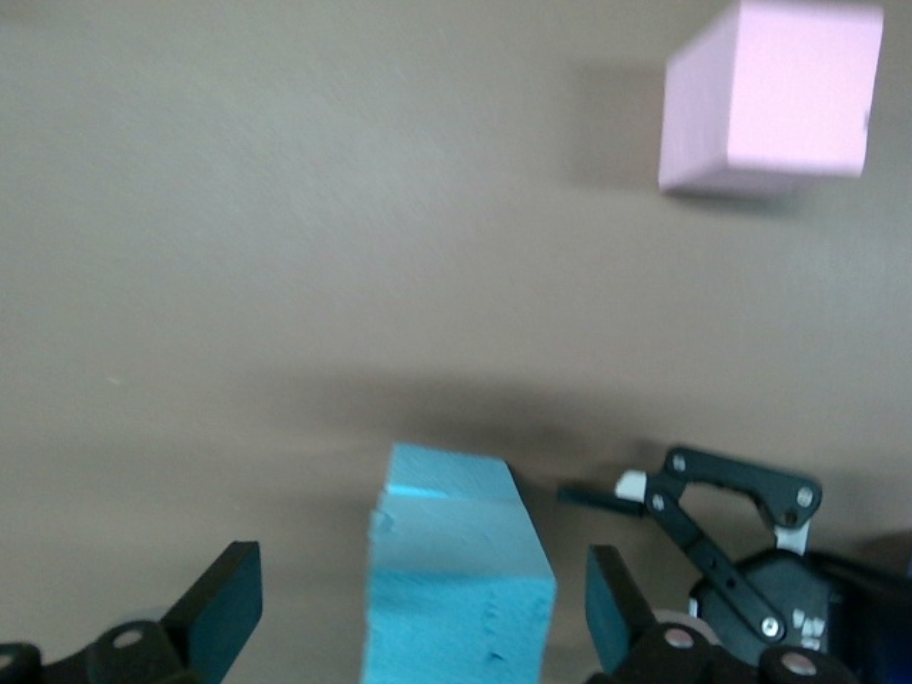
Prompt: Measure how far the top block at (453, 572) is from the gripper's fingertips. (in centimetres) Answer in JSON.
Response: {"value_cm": 1.3}

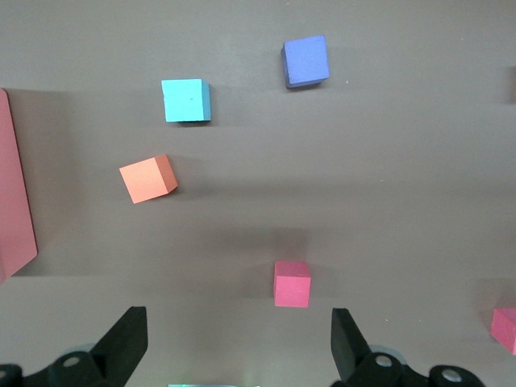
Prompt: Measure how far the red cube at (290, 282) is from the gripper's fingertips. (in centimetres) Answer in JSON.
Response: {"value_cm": 38.2}

